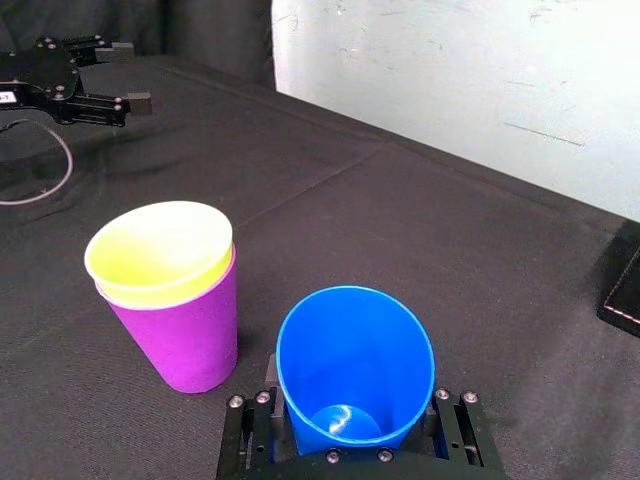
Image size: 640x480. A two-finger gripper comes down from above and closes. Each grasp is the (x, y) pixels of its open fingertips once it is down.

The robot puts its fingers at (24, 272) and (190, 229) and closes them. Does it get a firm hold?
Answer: No

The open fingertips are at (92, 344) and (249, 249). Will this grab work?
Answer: Yes

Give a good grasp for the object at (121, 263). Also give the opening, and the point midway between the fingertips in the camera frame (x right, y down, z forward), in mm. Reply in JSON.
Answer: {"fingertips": [[81, 316], [256, 261]], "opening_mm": 85, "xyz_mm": [-74, 20, 195]}

